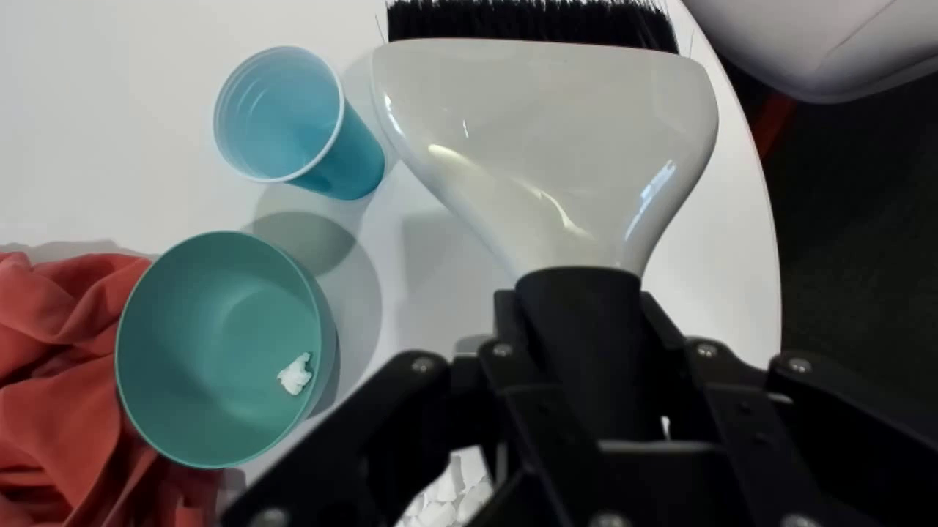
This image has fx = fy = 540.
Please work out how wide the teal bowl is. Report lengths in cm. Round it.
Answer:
Approximately 17 centimeters.
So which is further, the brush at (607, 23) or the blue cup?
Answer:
The blue cup.
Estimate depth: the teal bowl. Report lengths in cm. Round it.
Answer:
Approximately 46 centimeters.
